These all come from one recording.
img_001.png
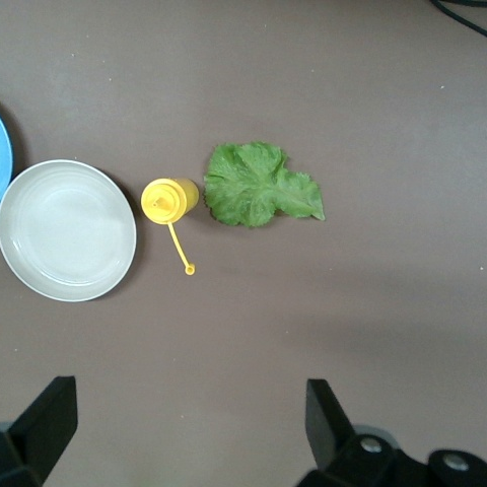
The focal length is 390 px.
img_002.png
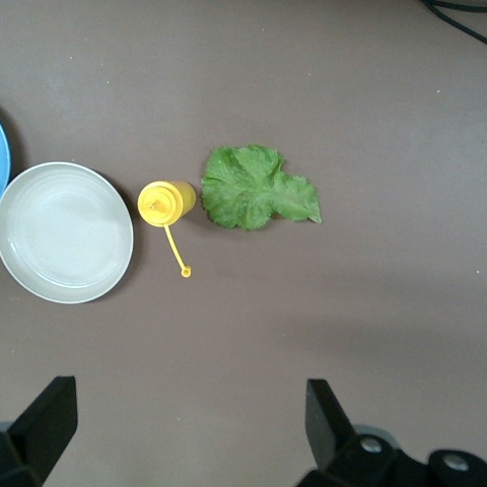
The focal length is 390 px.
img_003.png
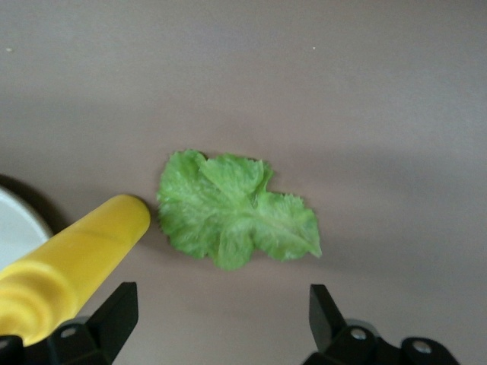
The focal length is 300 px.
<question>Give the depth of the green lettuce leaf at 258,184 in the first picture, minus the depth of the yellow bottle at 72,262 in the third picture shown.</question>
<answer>13.6 in.</answer>
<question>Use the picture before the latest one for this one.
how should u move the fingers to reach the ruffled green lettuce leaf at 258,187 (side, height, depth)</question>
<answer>2.5 in right, 3.7 in up and 14.5 in forward.</answer>
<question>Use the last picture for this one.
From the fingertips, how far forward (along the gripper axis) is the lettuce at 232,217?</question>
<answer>4.6 in.</answer>
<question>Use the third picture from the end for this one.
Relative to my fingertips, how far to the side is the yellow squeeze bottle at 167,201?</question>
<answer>1.5 in left.</answer>
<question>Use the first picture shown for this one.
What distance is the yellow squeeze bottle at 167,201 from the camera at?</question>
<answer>15.4 in.</answer>
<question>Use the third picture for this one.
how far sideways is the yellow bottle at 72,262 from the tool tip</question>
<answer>3.6 in left.</answer>
